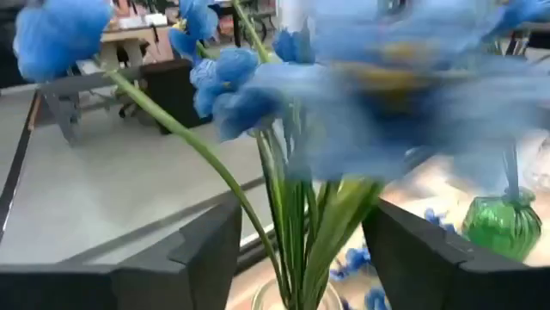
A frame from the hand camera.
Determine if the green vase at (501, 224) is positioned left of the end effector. No.
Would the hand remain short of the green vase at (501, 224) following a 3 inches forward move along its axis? Yes.
